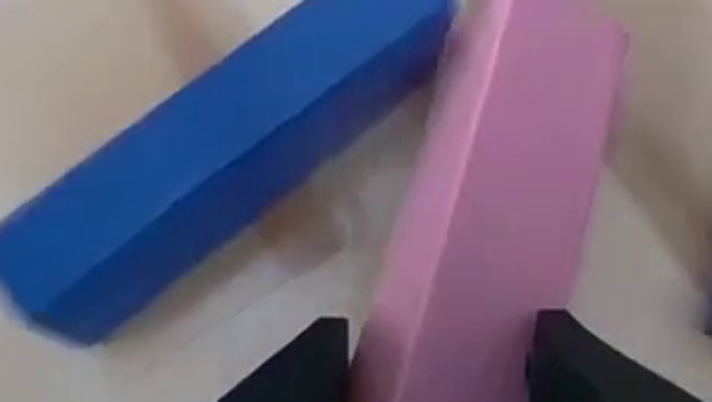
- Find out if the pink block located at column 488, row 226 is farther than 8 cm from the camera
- yes
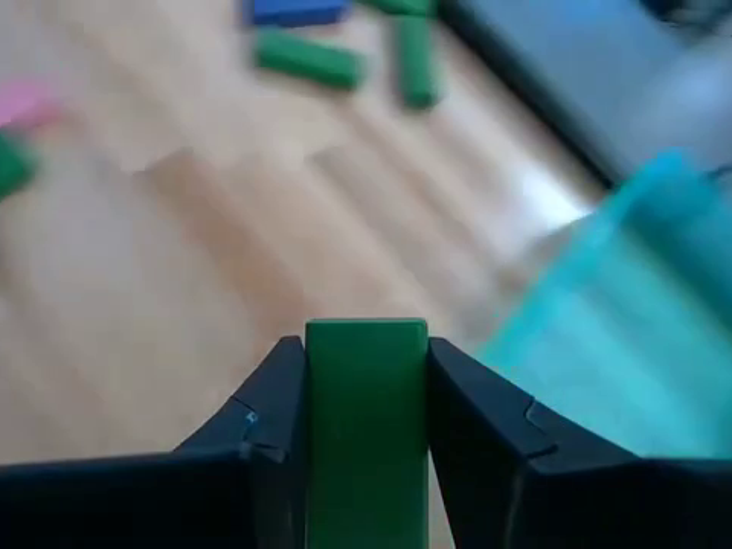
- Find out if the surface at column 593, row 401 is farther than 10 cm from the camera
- yes
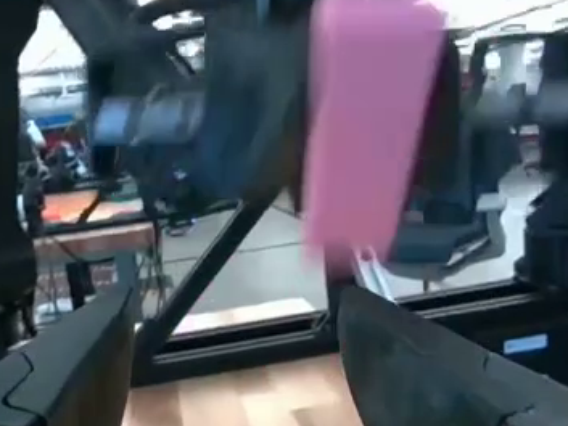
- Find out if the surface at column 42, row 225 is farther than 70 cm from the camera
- yes
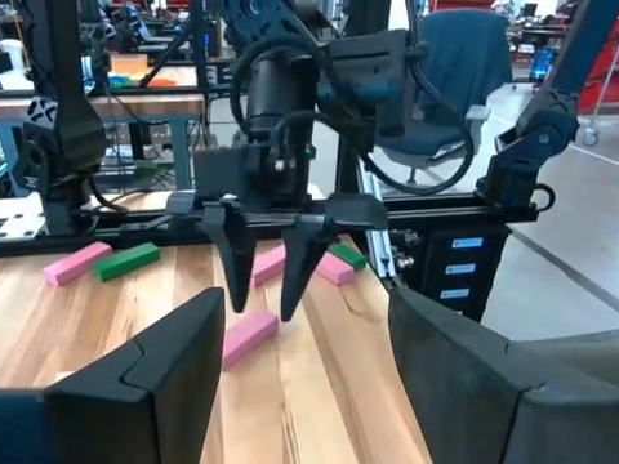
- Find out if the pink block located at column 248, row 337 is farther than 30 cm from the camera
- yes
